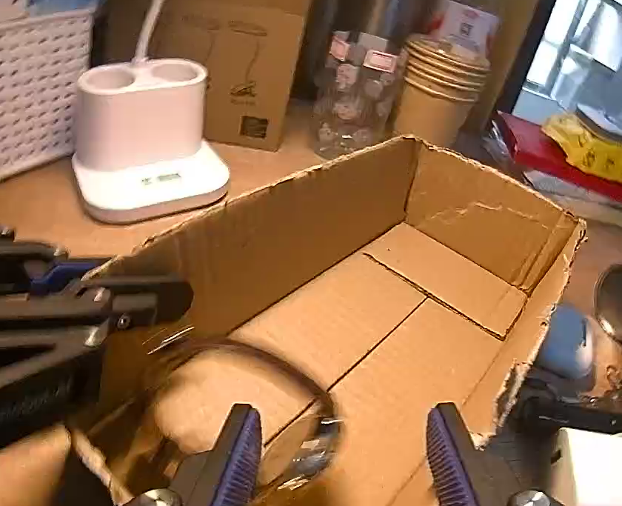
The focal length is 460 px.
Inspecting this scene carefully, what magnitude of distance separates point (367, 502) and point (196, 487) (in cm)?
10.7

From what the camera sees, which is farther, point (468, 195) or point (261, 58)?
point (261, 58)

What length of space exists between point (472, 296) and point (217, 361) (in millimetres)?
159

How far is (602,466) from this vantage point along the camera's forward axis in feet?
0.523

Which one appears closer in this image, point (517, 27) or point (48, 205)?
point (48, 205)

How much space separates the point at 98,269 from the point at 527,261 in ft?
0.811

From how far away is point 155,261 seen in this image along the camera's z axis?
0.539ft

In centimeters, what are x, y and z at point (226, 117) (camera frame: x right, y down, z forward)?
(-7.0, -11.1, 35.9)

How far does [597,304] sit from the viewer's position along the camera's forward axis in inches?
11.32

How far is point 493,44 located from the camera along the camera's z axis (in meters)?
0.414

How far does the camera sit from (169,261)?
17.0 centimetres

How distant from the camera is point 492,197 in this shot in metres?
0.274

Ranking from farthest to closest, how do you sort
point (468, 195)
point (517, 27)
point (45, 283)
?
point (517, 27)
point (468, 195)
point (45, 283)

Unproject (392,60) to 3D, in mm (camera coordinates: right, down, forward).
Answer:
(59, -148, 324)

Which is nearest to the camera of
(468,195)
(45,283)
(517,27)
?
(45,283)

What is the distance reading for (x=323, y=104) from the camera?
0.363 meters

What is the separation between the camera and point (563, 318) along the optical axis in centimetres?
24.7

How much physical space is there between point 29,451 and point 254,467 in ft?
0.379

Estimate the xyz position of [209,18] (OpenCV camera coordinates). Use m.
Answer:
(-0.078, -0.177, 0.306)

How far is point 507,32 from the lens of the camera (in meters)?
0.404

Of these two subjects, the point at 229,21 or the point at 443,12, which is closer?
the point at 229,21

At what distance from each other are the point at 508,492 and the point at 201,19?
0.345 m

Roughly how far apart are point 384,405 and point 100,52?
0.334m
